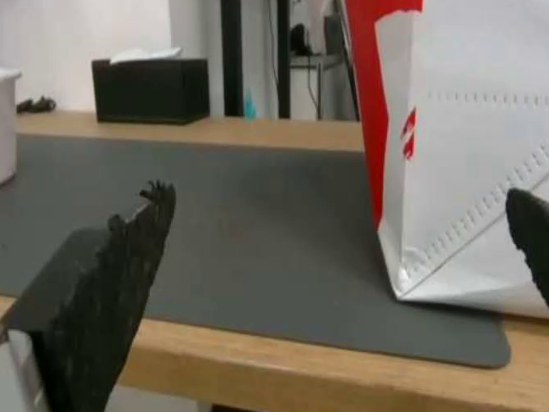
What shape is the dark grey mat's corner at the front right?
Rounded
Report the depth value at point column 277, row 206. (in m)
0.418 m
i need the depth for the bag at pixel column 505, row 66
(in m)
0.213 m
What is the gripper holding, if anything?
Nothing
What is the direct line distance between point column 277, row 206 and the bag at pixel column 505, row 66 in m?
0.249 m
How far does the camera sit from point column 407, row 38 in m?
0.235 m
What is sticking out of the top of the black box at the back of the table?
A white tissue
